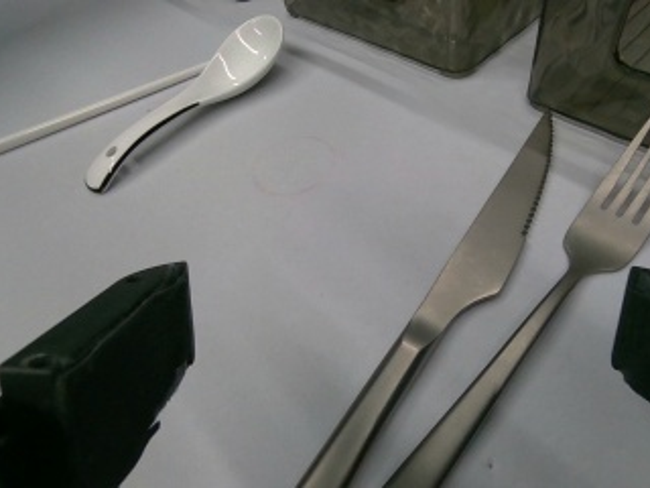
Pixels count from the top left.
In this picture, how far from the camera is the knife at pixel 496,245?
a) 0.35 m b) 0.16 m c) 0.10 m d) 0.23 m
b
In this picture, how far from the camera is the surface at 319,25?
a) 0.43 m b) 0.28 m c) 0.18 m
b
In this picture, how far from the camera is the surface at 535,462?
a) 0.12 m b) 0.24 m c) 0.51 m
a
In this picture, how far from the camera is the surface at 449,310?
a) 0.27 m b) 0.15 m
b
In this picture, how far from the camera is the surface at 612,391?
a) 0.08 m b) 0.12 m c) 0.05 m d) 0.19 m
b
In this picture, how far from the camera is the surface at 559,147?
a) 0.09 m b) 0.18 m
b
